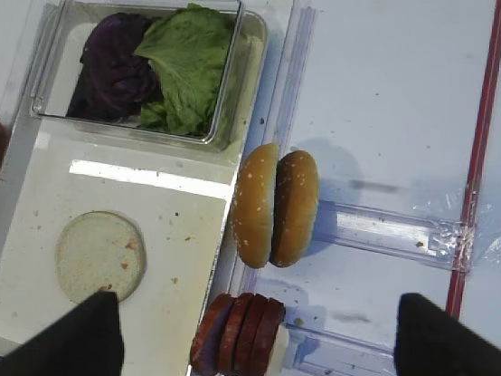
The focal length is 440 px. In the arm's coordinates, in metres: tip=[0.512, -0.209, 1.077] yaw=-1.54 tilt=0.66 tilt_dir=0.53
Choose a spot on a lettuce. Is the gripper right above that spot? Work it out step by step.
Lettuce: pixel (185, 45)
Where the gripper would land: (369, 302)
Gap right in the image ≈ -0.156 m
Gap up in the image ≈ 0.236 m
Image right, in the arm's axes = (cos(yaw), sin(yaw)) = (cos(-1.54), sin(-1.54)) = (0.031, -1.000)
Image up, in the arm's axes = (-sin(yaw), cos(yaw)) = (1.000, 0.031)
Move = gap right · image right + gap up · image up = -0.156 · (0.031, -1.000) + 0.236 · (1.000, 0.031) = (0.231, 0.163) m
Goal = tip + move = (0.512, -0.209) + (0.231, 0.163) = (0.743, -0.046) m
Length of the move = √(0.231² + 0.163²) = 0.283 m
Lined up (within 0.02 m)? 0.283 ≥ 0.02, so no
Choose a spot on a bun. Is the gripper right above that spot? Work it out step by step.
Bun: pixel (297, 178)
Where the gripper would land: (369, 302)
Gap right in the image ≈ -0.036 m
Gap up in the image ≈ 0.087 m
Image right, in the arm's axes = (cos(yaw), sin(yaw)) = (cos(-1.54), sin(-1.54)) = (0.031, -1.000)
Image up, in the arm's axes = (-sin(yaw), cos(yaw)) = (1.000, 0.031)
Move = gap right · image right + gap up · image up = -0.036 · (0.031, -1.000) + 0.087 · (1.000, 0.031) = (0.086, 0.039) m
Goal = tip + move = (0.512, -0.209) + (0.086, 0.039) = (0.598, -0.170) m
Length of the move = √(0.086² + 0.039²) = 0.094 m
Lined up (within 0.02 m)? 0.094 ≥ 0.02, so no
